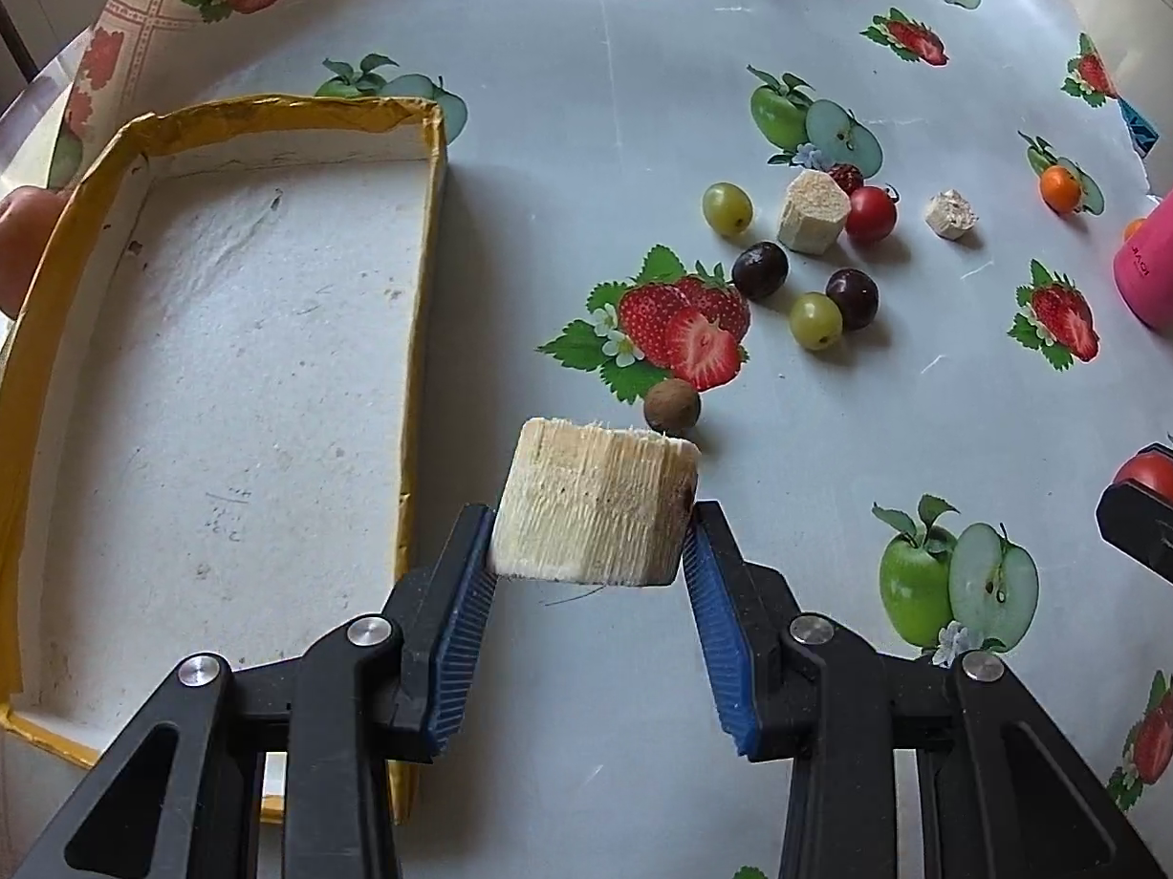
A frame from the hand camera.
### If this image were a map with north pointing down, which of the red cherry tomato at 875,212 or the pale cut sugarcane chunk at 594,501 would lie further north?
the pale cut sugarcane chunk

### The gripper is over the brown round fruit at 673,406 and must go to the small orange fruit at 1060,190. Which way across the image should it move, left or right?
right

### Which way, right or left in the camera's view, would the pale cut sugarcane chunk move if kicked on the side turned away from the small orange fruit at 1060,190?
right

### Would a camera move just long enough to touch the pale cut sugarcane chunk be too short to touch the small orange fruit at 1060,190?
yes

### Passing an item from the spot of the red cherry tomato at 875,212 to the spot of the pale cut sugarcane chunk, which image direction does it move: left or right?
left

### Assuming they are the same real size, which would fill less of this camera's frame, the pale cut sugarcane chunk or the small orange fruit at 1060,190?
the small orange fruit

